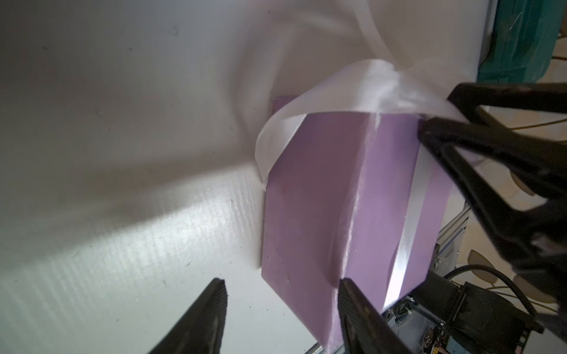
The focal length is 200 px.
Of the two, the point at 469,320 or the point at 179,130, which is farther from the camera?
the point at 469,320

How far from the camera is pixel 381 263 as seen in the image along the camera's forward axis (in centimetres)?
12.6

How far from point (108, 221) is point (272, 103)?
11.6 centimetres

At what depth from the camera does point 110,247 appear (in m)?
0.109

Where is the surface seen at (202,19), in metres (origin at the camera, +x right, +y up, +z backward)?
(-0.043, 0.079, -0.105)

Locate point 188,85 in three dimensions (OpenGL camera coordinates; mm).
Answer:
(-52, 47, -109)

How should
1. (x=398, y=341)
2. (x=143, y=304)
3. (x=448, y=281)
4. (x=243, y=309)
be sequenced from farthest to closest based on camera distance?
1. (x=448, y=281)
2. (x=243, y=309)
3. (x=143, y=304)
4. (x=398, y=341)

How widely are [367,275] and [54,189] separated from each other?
168 mm

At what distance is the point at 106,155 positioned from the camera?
9.8 centimetres

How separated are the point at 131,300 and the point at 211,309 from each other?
84 millimetres

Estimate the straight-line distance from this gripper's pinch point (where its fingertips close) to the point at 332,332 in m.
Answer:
0.046

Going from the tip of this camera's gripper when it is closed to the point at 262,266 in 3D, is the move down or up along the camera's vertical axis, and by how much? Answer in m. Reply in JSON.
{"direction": "down", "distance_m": 0.021}

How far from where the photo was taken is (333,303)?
10.9 cm

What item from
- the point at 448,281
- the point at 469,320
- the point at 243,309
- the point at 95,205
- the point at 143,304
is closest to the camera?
the point at 95,205

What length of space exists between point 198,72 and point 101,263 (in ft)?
0.370

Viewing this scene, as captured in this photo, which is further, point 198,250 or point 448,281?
point 448,281

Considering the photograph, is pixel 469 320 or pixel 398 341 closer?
pixel 398 341

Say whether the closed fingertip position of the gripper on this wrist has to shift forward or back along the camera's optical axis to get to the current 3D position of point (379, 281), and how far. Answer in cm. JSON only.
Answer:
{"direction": "forward", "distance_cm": 3.6}

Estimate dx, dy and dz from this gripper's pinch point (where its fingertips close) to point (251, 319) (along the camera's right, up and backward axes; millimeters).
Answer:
(-30, -73, -88)

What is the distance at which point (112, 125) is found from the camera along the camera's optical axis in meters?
0.097

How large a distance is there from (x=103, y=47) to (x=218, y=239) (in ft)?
0.381

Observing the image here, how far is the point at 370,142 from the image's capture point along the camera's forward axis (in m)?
0.088

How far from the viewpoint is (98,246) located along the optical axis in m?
0.106

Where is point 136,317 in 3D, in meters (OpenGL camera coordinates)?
(-0.094, -0.084, -0.126)

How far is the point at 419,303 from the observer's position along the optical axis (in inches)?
14.32

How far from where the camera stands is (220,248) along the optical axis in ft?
0.481

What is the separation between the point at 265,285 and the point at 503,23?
0.464 metres
